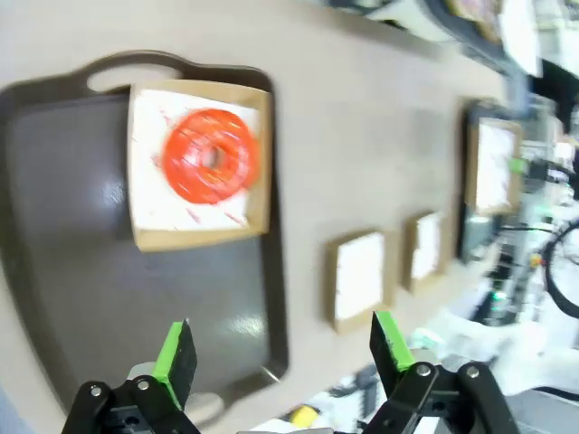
Question: Find the distance between the soft-looking boxed red donut at pixel [212, 155] and the camera. (Unit: cm) Round it. Just the number.
Answer: 28

Question: Say the depth of the point at [347, 406]. (Unit: cm) Round it. Just the number.
Answer: 81

Question: Relative to the camera, is the point at [263, 101] nearer than the point at [42, 170]?
Answer: No

Question: Is the separation between the point at [272, 190] and the camera under 50 centimetres?
Answer: Yes

